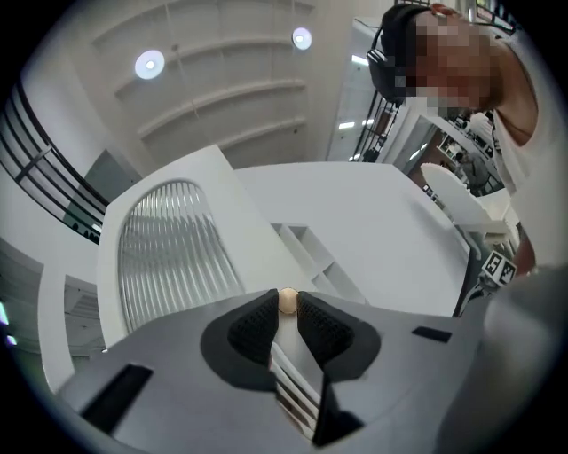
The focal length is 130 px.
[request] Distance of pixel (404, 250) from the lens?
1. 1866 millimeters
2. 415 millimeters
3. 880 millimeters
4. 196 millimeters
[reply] 3
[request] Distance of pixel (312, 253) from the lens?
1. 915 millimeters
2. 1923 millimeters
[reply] 1
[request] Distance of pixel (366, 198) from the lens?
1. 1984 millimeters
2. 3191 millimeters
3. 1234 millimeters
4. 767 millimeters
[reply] 3
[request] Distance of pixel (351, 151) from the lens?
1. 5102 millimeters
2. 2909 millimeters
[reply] 1
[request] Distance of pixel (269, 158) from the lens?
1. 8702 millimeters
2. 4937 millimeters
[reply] 2
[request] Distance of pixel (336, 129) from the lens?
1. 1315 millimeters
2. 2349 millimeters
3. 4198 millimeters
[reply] 3
